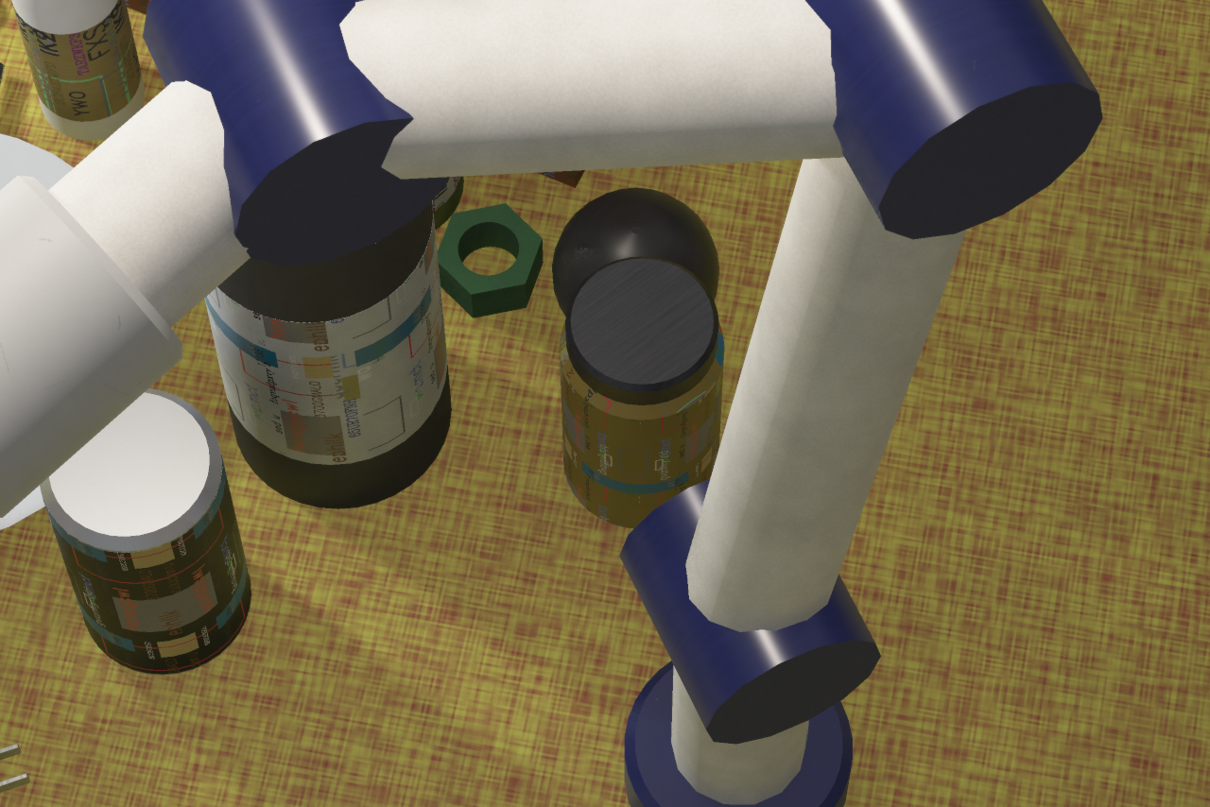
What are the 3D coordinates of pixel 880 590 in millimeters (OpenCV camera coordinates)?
(108, 73, 1391)

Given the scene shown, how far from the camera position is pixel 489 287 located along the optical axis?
4.691ft

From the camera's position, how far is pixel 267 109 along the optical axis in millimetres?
950

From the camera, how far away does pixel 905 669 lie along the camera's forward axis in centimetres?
137.5

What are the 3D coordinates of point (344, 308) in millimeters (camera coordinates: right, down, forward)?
(-93, -34, 1265)

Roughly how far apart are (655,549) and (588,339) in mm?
130

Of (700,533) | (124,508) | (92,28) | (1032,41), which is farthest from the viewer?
(92,28)

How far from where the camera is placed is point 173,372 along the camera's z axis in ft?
4.711

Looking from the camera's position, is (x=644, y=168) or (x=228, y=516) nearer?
(x=228, y=516)

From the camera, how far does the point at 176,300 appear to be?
3.174ft

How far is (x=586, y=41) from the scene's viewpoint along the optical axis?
93.8cm

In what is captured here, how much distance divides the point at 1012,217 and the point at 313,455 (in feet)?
1.026

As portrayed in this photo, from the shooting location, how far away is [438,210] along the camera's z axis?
145.4 centimetres

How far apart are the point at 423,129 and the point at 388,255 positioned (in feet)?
0.983

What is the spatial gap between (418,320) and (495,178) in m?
0.178

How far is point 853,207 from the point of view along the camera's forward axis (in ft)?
3.157

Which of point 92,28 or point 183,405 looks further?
point 92,28
